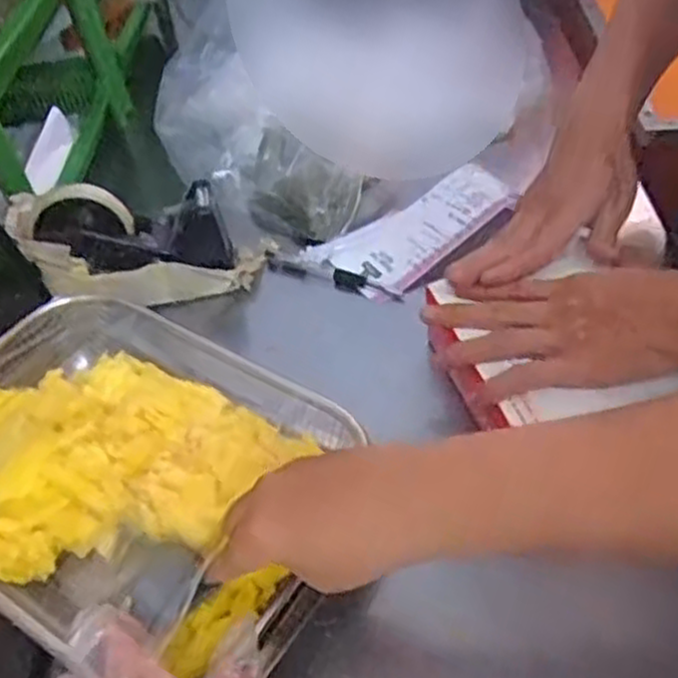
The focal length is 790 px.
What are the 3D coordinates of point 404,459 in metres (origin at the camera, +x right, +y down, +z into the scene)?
(0.031, 0.057, 0.379)

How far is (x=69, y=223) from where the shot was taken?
627 mm

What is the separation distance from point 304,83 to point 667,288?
25.52 inches

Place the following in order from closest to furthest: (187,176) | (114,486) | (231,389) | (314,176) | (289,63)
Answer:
1. (114,486)
2. (231,389)
3. (314,176)
4. (187,176)
5. (289,63)

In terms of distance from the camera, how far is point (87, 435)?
521 millimetres

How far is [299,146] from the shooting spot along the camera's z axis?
74.0 cm

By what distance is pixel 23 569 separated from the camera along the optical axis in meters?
0.472

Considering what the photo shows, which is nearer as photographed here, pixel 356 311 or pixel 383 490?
pixel 383 490

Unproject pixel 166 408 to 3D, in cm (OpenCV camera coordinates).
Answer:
(-11.5, 4.6, 52.7)

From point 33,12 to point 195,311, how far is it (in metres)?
0.367

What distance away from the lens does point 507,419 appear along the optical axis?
1.634ft

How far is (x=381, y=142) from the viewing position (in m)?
1.017

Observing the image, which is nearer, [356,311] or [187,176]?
[356,311]

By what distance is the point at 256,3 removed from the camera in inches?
36.33

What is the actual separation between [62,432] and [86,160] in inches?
16.25

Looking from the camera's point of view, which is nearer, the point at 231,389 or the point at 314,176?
the point at 231,389

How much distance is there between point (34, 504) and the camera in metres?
0.509

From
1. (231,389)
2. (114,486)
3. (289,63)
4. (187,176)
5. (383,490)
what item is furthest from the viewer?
(289,63)

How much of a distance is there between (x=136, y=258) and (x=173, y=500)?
0.784 feet

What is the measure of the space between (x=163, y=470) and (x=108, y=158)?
1.631ft

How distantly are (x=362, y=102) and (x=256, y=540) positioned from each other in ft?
2.286

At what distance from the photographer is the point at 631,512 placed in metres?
0.347

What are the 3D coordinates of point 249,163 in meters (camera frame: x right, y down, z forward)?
(-0.087, -0.172, 0.772)
